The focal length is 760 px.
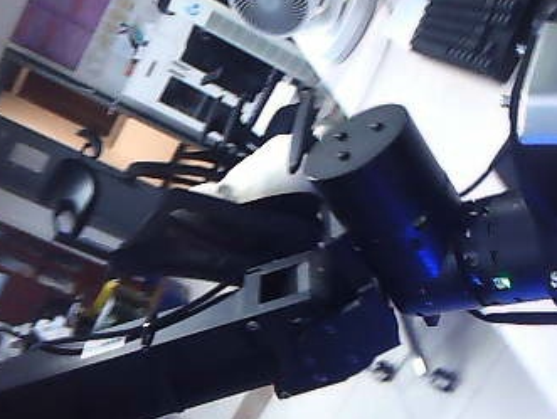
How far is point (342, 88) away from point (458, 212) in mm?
1135

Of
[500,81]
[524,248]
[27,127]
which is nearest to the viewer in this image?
[524,248]

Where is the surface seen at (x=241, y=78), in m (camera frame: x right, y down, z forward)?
(-0.183, -0.649, 3.768)

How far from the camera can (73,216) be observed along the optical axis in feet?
5.779

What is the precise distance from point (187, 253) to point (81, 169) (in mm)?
311

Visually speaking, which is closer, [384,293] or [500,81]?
[384,293]

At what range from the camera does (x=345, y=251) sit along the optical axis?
424 millimetres

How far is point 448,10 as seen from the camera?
108.0cm

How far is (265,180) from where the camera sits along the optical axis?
1893 millimetres

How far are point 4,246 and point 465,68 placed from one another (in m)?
4.722

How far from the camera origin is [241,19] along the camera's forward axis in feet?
5.425

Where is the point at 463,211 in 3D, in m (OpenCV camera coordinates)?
(0.100, 0.001, 0.407)

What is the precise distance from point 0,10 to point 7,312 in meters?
2.060

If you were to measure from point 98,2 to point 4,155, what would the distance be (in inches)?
49.80

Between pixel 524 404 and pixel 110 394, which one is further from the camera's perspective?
pixel 524 404

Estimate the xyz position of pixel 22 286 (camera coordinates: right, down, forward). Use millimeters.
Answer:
(-1627, 489, 5080)

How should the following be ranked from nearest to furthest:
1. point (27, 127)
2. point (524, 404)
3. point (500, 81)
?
point (500, 81) → point (524, 404) → point (27, 127)

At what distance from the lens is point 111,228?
1.891 meters

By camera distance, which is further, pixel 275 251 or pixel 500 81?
pixel 275 251

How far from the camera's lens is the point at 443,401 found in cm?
198.0

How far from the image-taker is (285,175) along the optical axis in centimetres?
186.0

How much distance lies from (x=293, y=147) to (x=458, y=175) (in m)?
0.972

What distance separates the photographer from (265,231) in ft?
6.036
